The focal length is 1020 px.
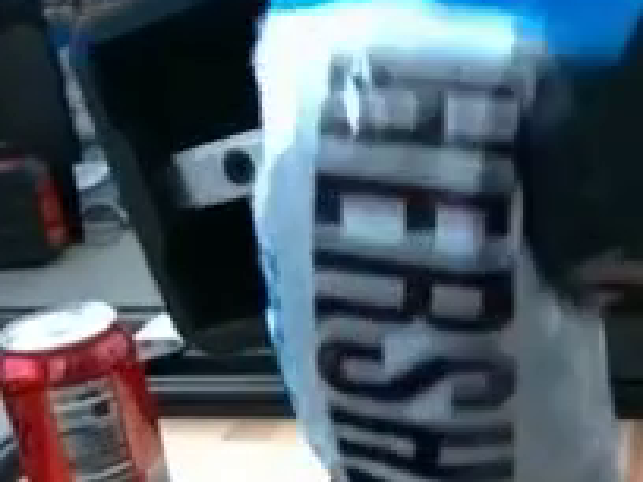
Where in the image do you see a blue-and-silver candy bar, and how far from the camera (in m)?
(439, 398), 0.075 m

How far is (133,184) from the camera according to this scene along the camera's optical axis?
0.581ft

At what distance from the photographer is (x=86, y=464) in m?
0.501

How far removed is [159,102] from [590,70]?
0.361 feet

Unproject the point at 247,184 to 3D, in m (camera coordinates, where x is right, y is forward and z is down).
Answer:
(-0.011, 0.175, -0.009)

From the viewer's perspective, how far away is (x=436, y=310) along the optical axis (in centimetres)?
7.2

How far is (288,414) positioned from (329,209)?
23.15 inches

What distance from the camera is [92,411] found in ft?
1.637

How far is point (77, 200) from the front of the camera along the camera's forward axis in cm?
439.4

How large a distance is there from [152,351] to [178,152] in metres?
0.580

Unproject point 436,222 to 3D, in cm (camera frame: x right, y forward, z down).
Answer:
(0.8, 7.1, -0.1)

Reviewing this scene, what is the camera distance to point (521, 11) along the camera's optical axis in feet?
0.240

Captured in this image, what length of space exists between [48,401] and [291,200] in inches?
17.54

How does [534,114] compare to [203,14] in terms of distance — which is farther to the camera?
[203,14]

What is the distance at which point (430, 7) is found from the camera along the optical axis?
73 mm

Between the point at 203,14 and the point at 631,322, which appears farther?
the point at 631,322

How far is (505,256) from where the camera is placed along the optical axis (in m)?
0.071

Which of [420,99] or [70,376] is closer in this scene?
[420,99]
